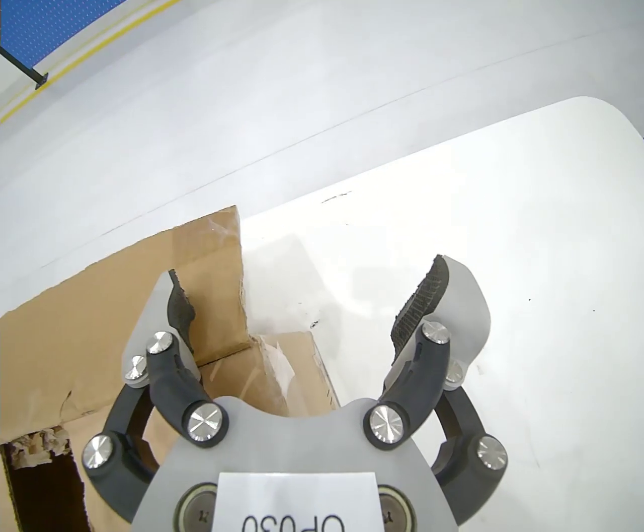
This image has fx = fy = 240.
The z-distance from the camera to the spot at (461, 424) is 7 centimeters.
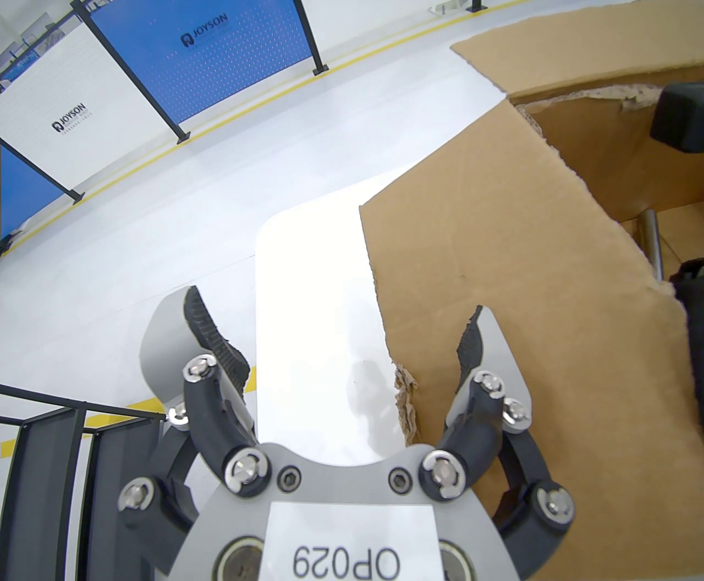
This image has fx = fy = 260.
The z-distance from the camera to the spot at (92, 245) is 194 centimeters.
